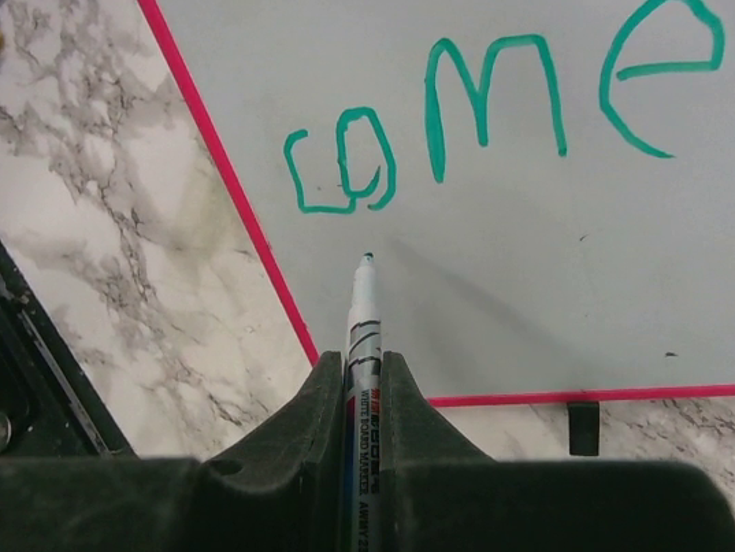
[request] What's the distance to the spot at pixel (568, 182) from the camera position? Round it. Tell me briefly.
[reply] Estimated at 0.18 m.
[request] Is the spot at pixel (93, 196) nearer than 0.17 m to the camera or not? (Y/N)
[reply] N
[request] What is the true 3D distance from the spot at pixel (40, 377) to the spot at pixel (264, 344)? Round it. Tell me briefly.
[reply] Somewhere around 0.19 m.
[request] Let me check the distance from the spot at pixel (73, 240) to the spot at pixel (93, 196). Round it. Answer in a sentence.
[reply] I'd say 0.04 m.
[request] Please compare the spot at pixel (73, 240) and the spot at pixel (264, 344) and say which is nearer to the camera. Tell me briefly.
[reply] The spot at pixel (264, 344), I think.
